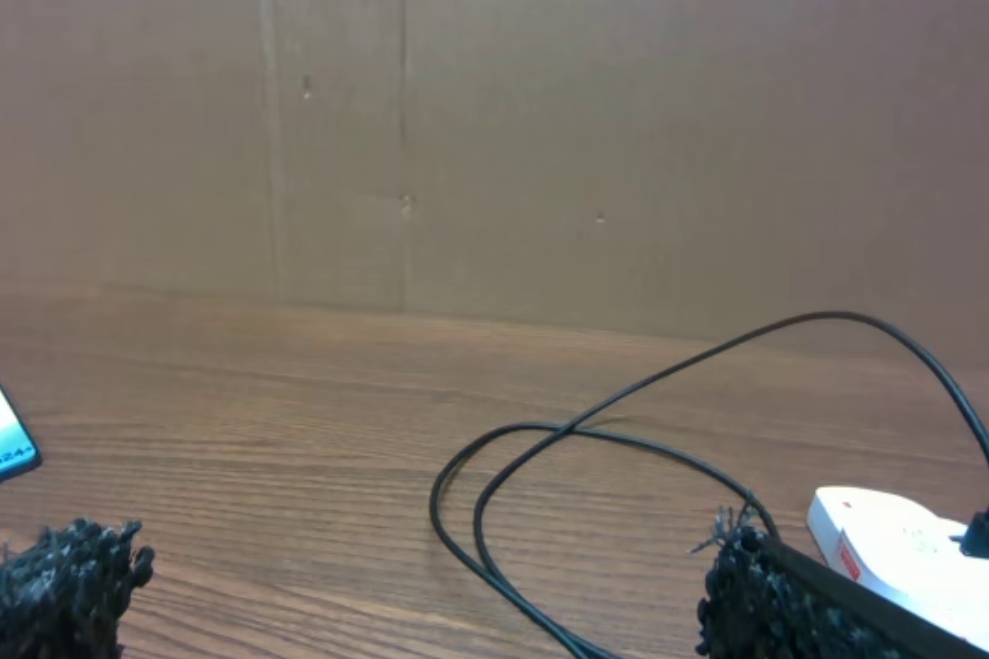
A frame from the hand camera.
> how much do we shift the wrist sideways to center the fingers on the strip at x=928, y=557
Right: 22.5 centimeters.
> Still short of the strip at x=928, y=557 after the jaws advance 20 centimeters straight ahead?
No.
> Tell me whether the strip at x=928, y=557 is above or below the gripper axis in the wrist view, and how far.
Down: 13.2 centimeters.
